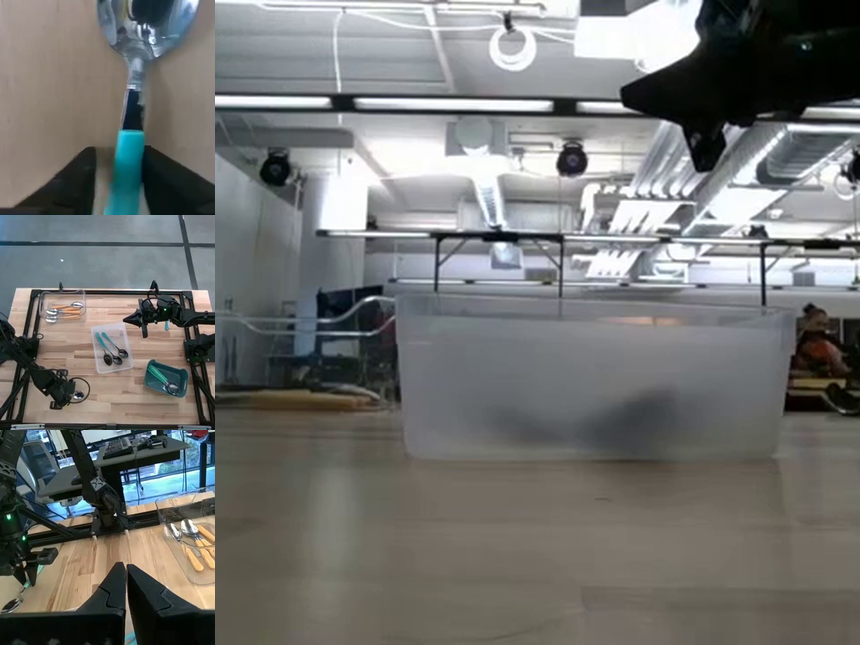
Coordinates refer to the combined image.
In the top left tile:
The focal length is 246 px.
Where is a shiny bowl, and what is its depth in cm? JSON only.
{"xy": [150, 11], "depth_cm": 8.8}
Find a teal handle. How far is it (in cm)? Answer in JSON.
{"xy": [128, 166], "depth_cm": 9.3}
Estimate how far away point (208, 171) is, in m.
0.117
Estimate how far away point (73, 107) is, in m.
0.105
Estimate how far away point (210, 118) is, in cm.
11.1
